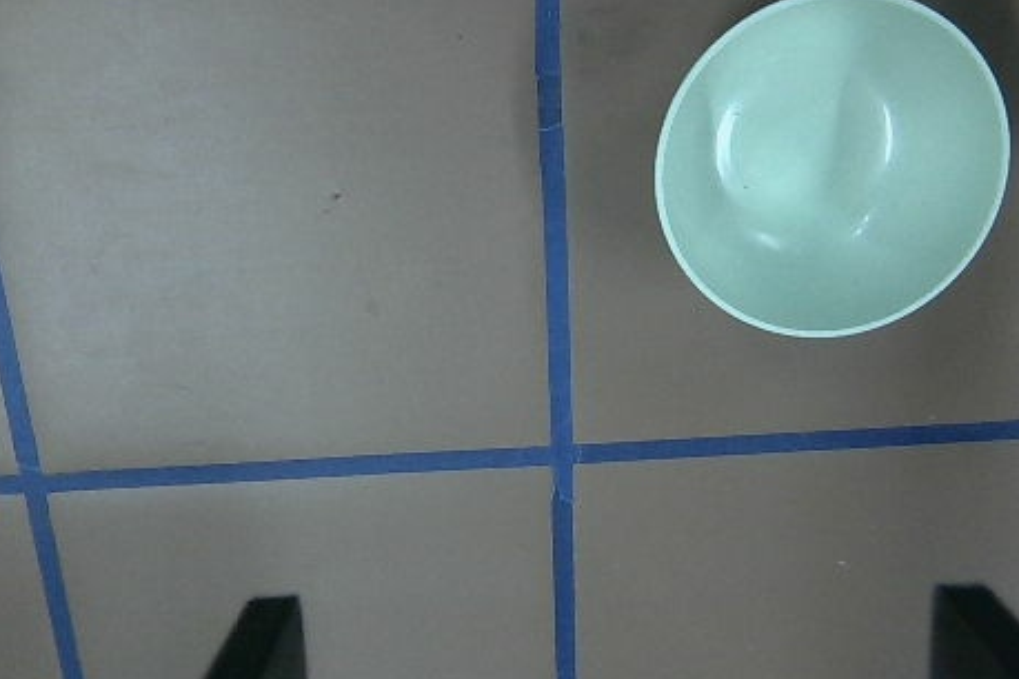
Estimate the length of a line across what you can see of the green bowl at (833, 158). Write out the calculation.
Actual size ≈ 13.2 cm
Edges: (656, 163), (1006, 163)
Size in pixels = 1006 − 656 = 350 px
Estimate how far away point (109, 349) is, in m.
0.460
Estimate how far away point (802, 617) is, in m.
0.513
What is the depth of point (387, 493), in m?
0.485
